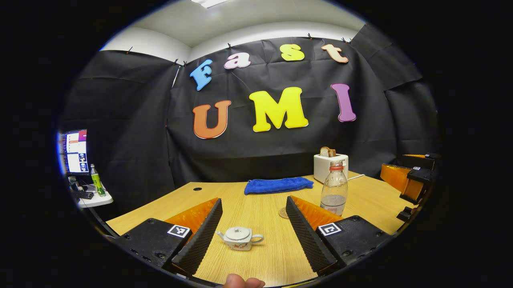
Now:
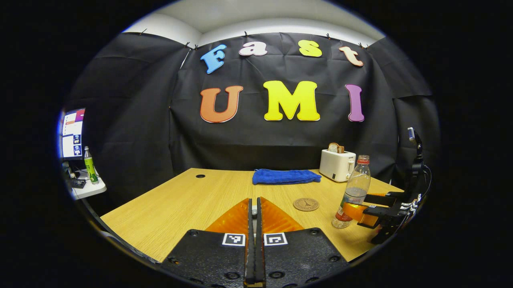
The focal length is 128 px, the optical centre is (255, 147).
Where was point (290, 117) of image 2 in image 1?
[278, 126]
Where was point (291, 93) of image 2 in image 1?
[277, 101]
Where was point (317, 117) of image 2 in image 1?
[305, 123]
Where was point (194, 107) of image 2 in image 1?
[188, 125]
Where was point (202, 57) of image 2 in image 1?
[191, 74]
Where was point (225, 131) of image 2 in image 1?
[218, 146]
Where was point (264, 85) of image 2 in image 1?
[250, 96]
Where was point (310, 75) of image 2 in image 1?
[294, 80]
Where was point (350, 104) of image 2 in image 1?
[338, 104]
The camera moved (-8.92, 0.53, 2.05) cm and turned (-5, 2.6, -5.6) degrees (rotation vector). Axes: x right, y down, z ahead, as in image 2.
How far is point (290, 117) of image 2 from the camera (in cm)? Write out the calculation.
In image 1: (278, 126)
Lens distortion: too large to triangulate
Depth by eye ≈ 73.4 cm
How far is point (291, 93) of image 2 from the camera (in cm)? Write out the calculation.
In image 1: (277, 101)
Lens distortion: too large to triangulate
Depth by eye ≈ 72.7 cm
